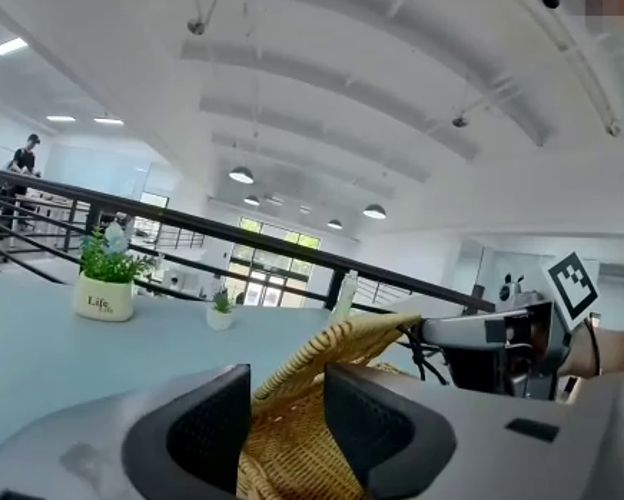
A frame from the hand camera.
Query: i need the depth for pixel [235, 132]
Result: About 459.2 centimetres from the camera.
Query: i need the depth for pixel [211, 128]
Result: About 453.4 centimetres from the camera.
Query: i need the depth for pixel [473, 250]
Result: About 440.2 centimetres from the camera.
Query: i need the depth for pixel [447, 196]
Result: About 430.4 centimetres from the camera.
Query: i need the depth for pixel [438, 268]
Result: About 434.4 centimetres from the camera.
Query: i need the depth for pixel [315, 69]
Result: About 288.2 centimetres from the camera.
